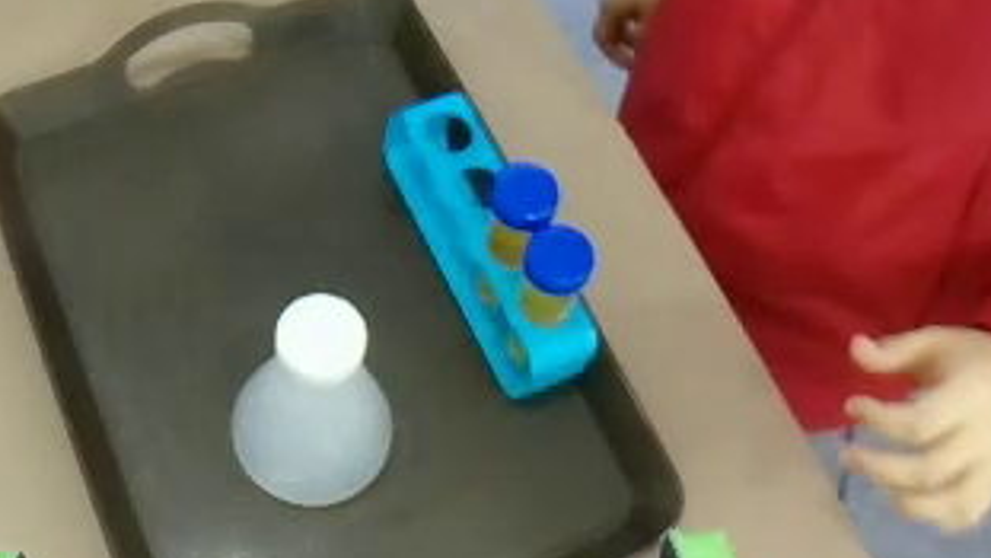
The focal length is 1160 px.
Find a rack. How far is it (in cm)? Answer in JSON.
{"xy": [444, 173], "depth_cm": 62.3}
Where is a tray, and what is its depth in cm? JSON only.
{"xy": [106, 253], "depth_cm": 65.7}
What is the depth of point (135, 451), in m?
0.604
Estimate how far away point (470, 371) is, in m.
0.634
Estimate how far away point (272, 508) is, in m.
0.593
